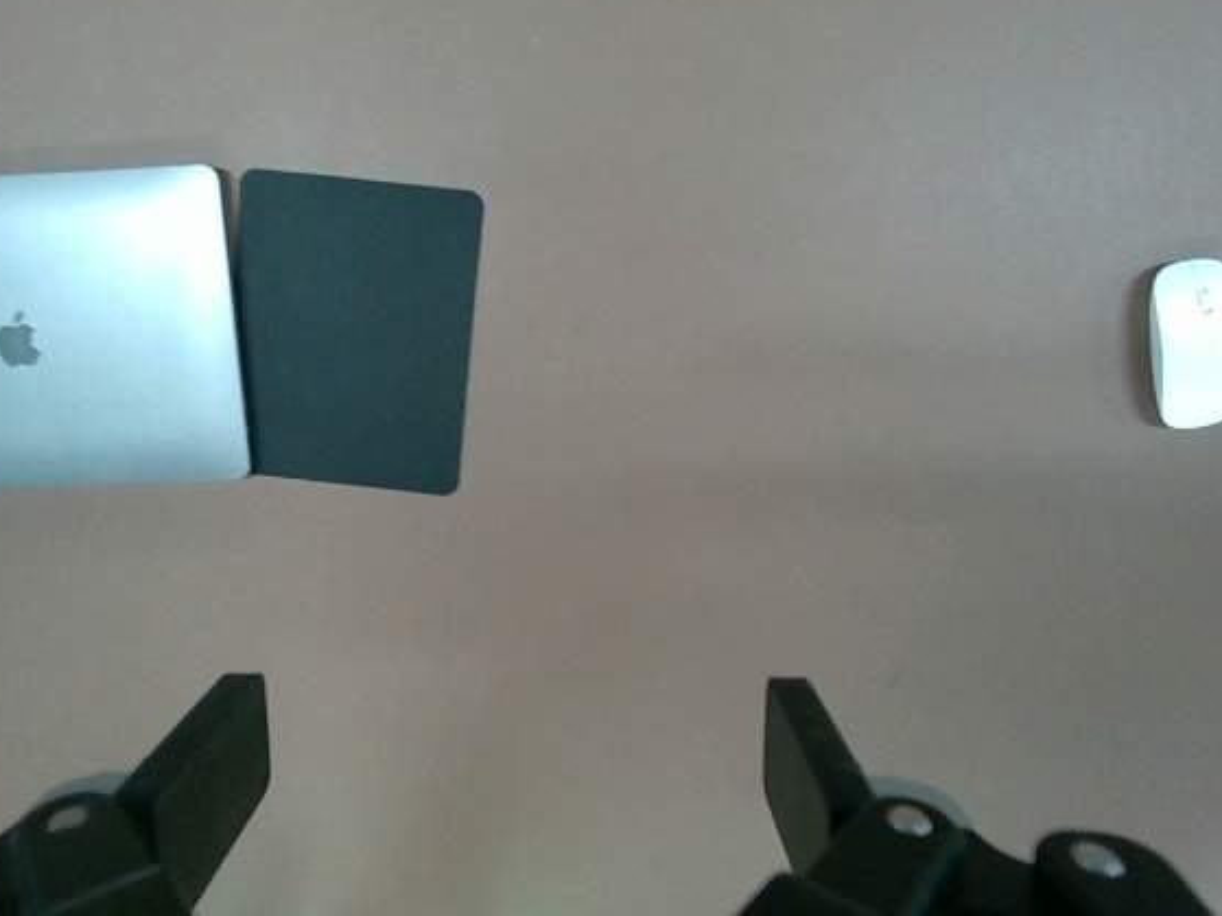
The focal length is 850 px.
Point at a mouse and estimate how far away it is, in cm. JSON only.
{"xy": [1199, 344], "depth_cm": 54.1}
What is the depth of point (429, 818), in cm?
63.3
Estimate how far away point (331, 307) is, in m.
0.57
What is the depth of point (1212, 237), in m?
0.56
